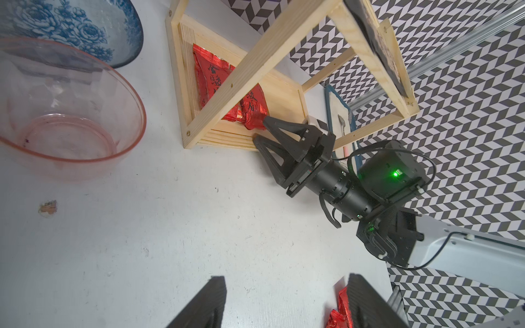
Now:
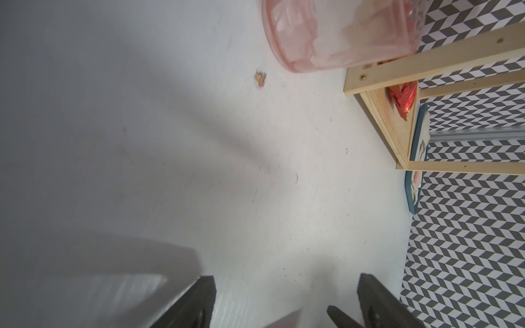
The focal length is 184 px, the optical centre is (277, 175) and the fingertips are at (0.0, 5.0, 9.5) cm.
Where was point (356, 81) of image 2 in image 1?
[186, 138]
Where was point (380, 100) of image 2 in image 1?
[227, 130]
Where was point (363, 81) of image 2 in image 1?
[190, 136]
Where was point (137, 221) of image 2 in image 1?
out of view
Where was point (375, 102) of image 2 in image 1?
[219, 137]
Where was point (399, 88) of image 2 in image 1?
[234, 112]
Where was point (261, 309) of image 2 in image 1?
out of view
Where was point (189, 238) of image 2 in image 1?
out of view
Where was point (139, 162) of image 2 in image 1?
out of view
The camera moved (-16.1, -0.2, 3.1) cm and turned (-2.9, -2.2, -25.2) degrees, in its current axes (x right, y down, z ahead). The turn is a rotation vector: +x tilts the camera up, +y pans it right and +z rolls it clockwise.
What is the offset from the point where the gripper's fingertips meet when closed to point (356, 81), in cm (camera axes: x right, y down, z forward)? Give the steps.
Match in image 1: (186, 138)
Lens distortion: small
Corrected for the turn = (186, 138) rotated by (2.9, 2.2, 25.2) degrees = (219, 95)
Shift in x = 219 − 356 = -137 px
Pixels from centre = 219 − 277 = -58 px
Depth = (focal length × move right − pixels from centre × move ahead) ÷ shift = (184 × (-16.1) − (-58) × 3.1) ÷ (-137) = (-2962.4 − (-179.8)) ÷ (-137) = -2782.6 ÷ (-137) = 20.3 cm
Right of the camera ≈ 8.6 cm
Down from the camera ≈ -9.8 cm
Offset = (right, down, depth) − fingertips = (8.6, -9.8, 20.3) − (0.0, 5.0, 9.5) = (8.6, -14.8, 10.8) cm
Between the fingers? no
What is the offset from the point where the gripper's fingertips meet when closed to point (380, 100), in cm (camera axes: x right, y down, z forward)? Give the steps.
Match in image 1: (227, 130)
Lens distortion: small
Corrected for the turn = (227, 130) rotated by (2.9, 2.2, 25.2) degrees = (260, 105)
Shift in x = 260 − 380 = -120 px
Pixels from centre = 260 − 277 = -17 px
Depth = (focal length × move right − pixels from centre × move ahead) ÷ shift = (184 × (-16.1) − (-17) × 3.1) ÷ (-120) = (-2962.4 − (-52.7)) ÷ (-120) = -2909.7 ÷ (-120) = 24.2 cm
Right of the camera ≈ 13.4 cm
Down from the camera ≈ -9.3 cm
Offset = (right, down, depth) − fingertips = (13.4, -9.3, 24.2) − (0.0, 5.0, 9.5) = (13.4, -14.3, 14.7) cm
Between the fingers? no
